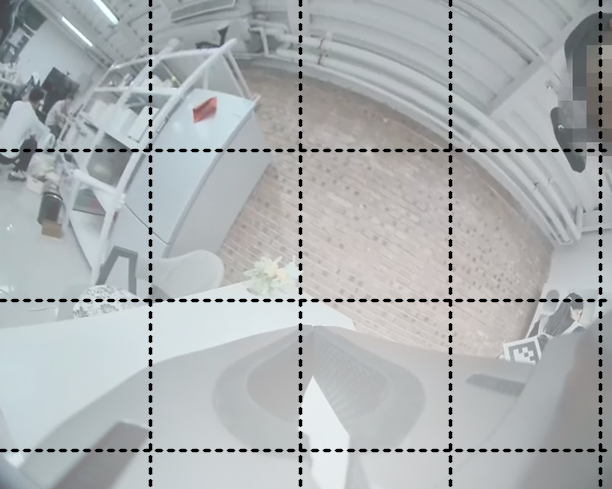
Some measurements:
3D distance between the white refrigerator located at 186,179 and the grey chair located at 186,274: 469 millimeters.
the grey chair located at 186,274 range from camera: 663 millimeters.
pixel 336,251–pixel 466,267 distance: 1182 millimeters.
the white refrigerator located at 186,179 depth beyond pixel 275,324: 192 millimeters.
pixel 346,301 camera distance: 1252 millimeters.
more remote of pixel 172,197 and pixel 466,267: Pixel 466,267.
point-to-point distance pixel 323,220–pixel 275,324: 902 millimeters.
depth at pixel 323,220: 1302 millimeters.
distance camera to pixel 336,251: 1280 millimeters.
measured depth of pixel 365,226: 1274 millimeters.
